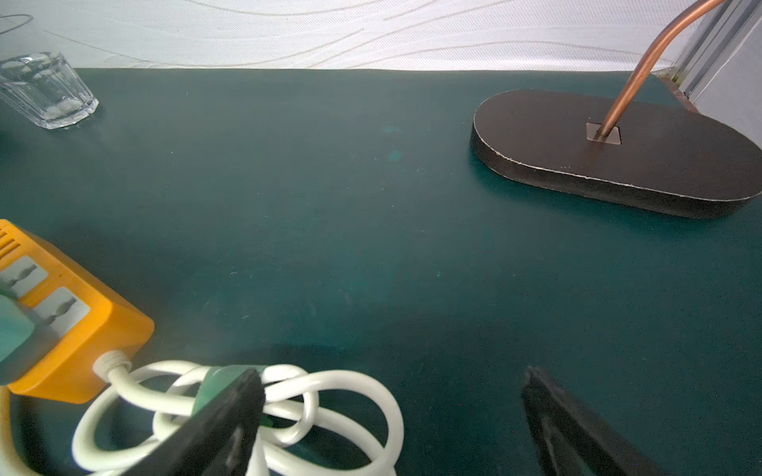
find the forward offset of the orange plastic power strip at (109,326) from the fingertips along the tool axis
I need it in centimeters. approx. 5.4cm
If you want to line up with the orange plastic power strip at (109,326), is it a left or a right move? left
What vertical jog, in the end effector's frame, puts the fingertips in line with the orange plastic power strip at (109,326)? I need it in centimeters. 2.8cm down
